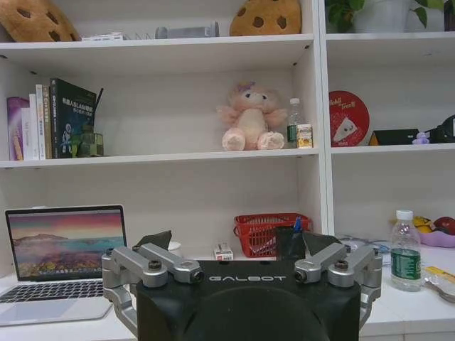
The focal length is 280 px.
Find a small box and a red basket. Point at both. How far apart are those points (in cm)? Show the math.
Small box: pixel (222, 251), depth ≈ 92.0 cm
Red basket: pixel (254, 230), depth ≈ 89.2 cm
Offset across the image ≈ 13.0 cm
Depth offset = 92.0 - 89.2 = 2.8 cm
Straight-line distance = √(offset across the image² + depth offset²) = √(13.0² + 2.8²) = 13.3 cm
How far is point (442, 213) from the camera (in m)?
1.097
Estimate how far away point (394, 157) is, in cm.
108.3
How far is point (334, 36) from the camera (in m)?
0.840
